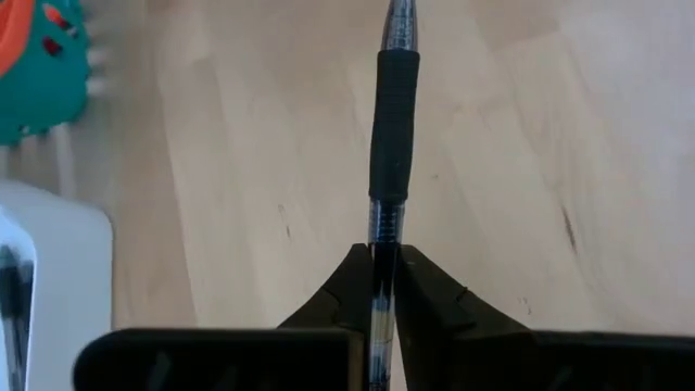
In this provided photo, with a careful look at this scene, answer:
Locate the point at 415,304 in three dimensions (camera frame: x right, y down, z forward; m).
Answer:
(0.014, 0.023, 0.075)

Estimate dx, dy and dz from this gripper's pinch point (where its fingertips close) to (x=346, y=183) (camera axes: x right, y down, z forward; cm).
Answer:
(-1.3, -3.0, 12.5)

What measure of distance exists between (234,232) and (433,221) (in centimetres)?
13.4

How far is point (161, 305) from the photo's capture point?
0.785 feet

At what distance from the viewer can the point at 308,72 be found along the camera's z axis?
0.254 metres

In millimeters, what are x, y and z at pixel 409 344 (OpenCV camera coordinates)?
(13, 33, 80)

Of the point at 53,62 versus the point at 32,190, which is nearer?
the point at 32,190

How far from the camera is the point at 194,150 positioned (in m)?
0.257

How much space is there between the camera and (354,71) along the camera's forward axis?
9.79 inches

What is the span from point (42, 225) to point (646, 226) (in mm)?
349

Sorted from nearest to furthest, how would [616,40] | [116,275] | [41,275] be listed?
[41,275] → [616,40] → [116,275]

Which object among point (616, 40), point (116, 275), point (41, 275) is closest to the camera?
point (41, 275)

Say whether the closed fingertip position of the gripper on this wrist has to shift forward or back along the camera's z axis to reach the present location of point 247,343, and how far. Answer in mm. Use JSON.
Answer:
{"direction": "back", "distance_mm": 75}

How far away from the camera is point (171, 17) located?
28.3cm

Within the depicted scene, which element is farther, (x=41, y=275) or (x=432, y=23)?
(x=432, y=23)

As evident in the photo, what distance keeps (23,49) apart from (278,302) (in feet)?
0.679

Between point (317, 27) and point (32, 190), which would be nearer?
point (32, 190)

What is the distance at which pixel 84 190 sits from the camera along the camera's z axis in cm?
26.6

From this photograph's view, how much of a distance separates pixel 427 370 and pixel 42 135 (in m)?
0.350

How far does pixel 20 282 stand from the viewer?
0.828 ft

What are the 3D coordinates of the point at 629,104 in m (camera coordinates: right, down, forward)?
(0.172, -0.058, 0.215)

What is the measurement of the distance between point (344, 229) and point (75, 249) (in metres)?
0.169

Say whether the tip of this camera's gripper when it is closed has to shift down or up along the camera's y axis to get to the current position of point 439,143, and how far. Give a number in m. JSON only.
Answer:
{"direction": "up", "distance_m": 0.055}

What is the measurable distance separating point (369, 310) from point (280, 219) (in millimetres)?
178

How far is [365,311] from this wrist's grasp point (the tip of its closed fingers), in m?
0.046

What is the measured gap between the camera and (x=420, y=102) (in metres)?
0.237

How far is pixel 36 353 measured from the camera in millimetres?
184
